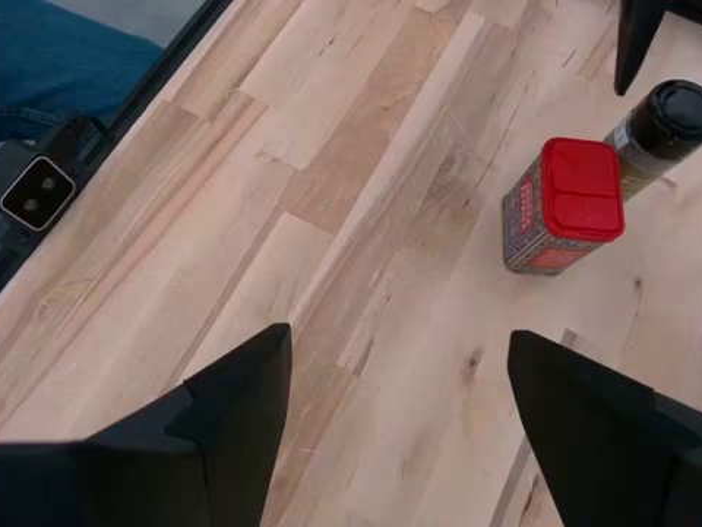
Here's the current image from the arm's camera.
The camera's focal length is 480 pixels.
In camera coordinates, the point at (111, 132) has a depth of 373 mm.
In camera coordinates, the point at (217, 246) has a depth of 347 mm.
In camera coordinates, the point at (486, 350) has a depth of 331 mm.
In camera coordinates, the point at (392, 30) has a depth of 414 mm.
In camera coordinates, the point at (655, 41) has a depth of 421 mm.
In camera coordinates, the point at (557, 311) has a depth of 341 mm.
